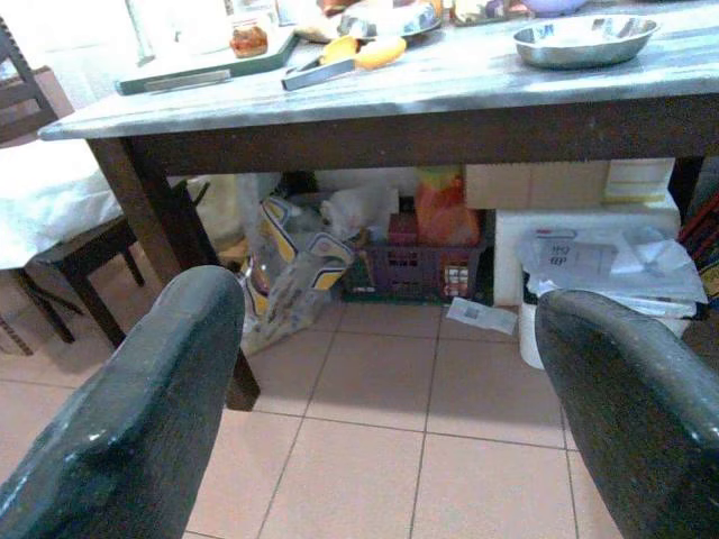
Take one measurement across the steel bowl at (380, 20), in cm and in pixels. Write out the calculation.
Real span: about 15.6 cm
Edges: (340, 20), (439, 20)
Apparent span = 439 - 340 = 99 px
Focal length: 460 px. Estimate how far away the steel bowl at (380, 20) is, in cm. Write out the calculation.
Depth = focal length * real span / apparent span = 460 * 15.6 / 99 = 72.5 cm
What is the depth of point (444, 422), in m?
0.960
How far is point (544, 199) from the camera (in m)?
1.010
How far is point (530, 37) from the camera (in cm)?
55.9
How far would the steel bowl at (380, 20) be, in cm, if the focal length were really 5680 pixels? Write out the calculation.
Depth = focal length * real span / apparent span = 5680 * 15.6 / 99 = 895.0 cm
